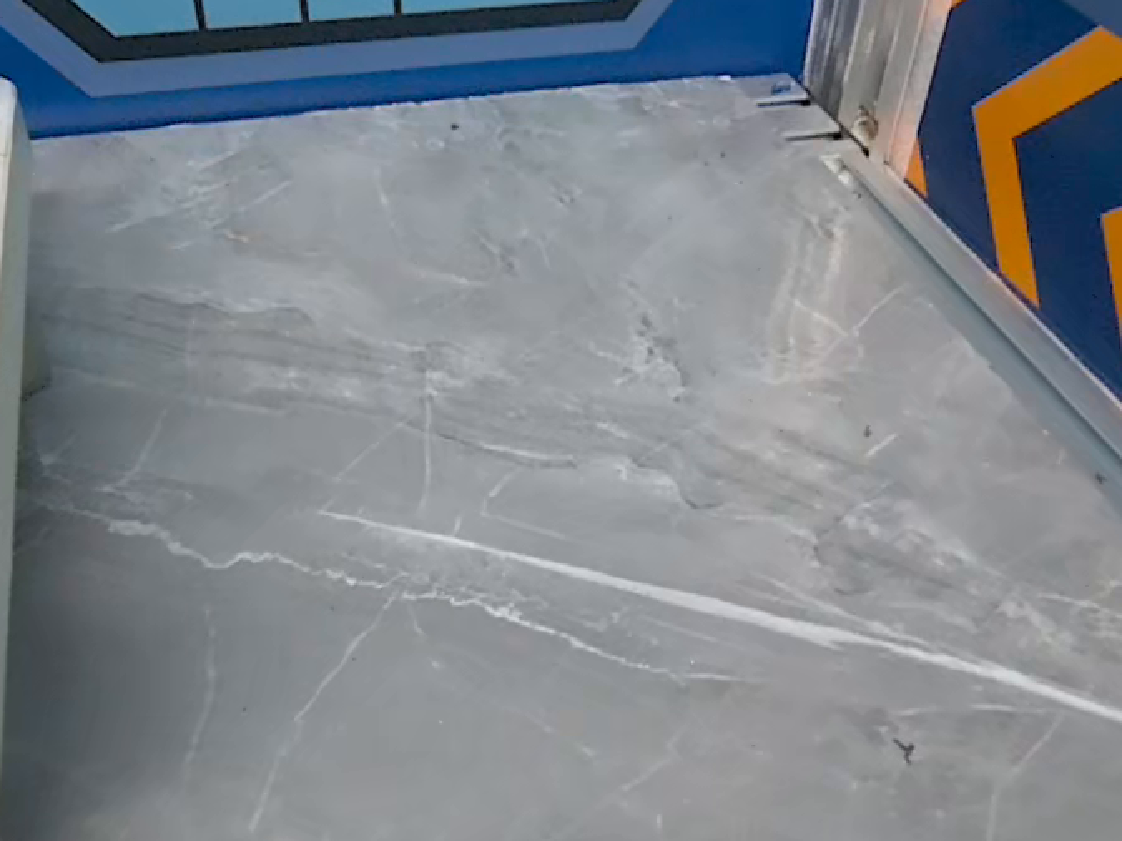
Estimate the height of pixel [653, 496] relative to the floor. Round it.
0 in.
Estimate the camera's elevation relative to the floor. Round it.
7 in.
